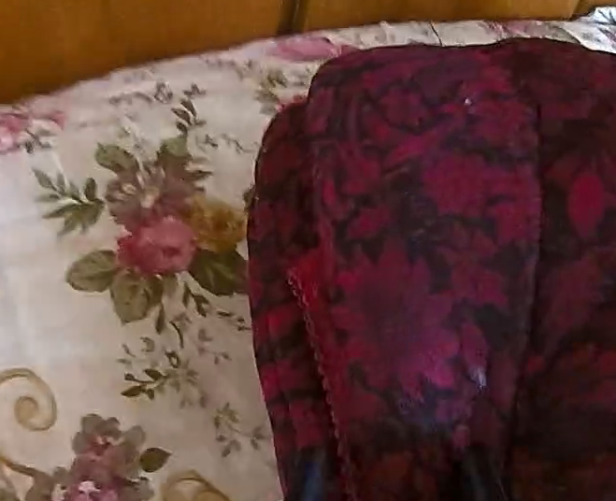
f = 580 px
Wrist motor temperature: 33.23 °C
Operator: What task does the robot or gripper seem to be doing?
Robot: It seems to be handling or folding a piece of patterned fabric.
Operator: how about the point at 565,266, is it farther than 48 mm from the camera
True or false?
Robot: true
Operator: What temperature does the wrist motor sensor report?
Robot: The wrist motor sensor reports 33.23 °C.
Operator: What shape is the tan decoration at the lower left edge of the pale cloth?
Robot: A curling spiral scroll.
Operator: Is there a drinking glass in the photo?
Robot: No, there isn't.
Operator: Compute the depth of the point at 115,268 in camera coordinates. Give it in mm.
Robot: 221
Operator: How far is the red garment at 580,307 from me, looking through this camera in mm?
Robot: 110
